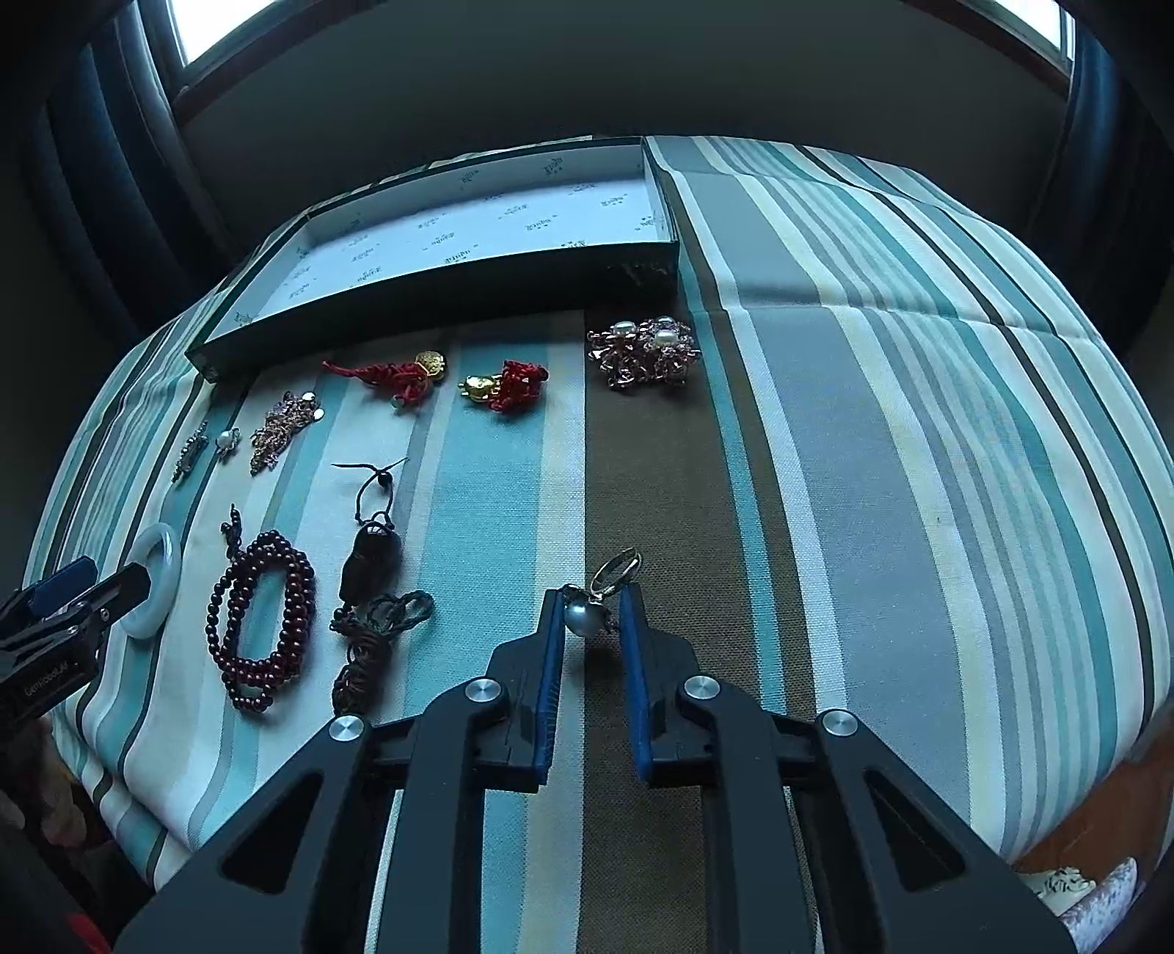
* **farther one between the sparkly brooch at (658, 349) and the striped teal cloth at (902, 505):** the sparkly brooch
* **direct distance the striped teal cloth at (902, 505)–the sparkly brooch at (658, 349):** 11 cm
